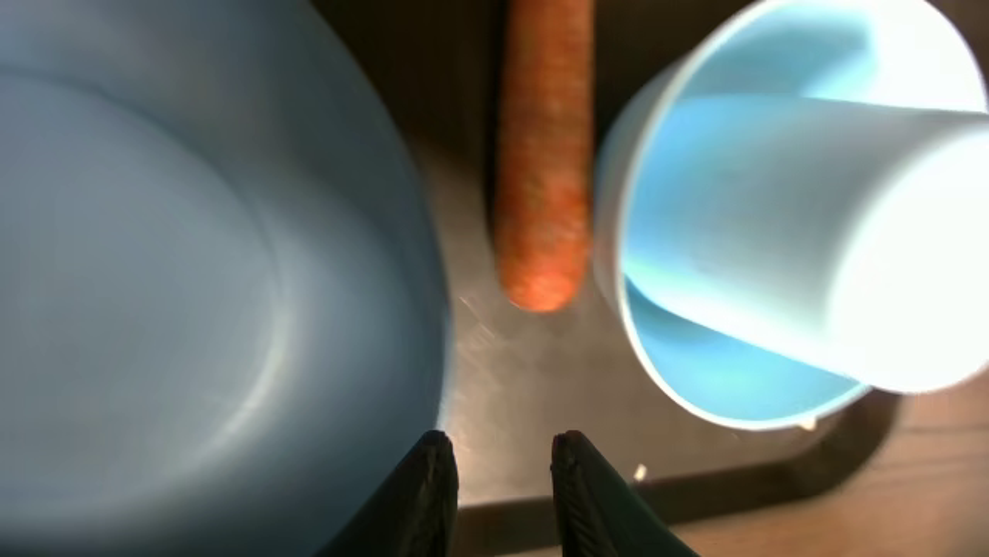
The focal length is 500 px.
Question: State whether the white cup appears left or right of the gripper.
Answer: right

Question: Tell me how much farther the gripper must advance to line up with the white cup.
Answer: 2.4 centimetres

